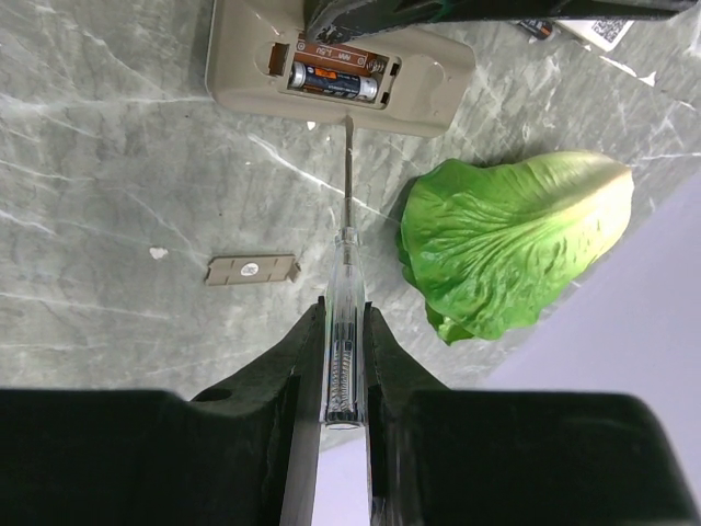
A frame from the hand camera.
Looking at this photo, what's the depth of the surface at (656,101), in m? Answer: Around 0.373m
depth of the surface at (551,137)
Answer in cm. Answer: Around 33.3cm
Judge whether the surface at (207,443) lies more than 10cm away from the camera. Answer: No
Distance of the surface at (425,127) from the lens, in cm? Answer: Around 23.0cm
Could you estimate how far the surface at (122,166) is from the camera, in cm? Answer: Around 18.6cm
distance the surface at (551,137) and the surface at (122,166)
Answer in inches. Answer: Around 11.7in
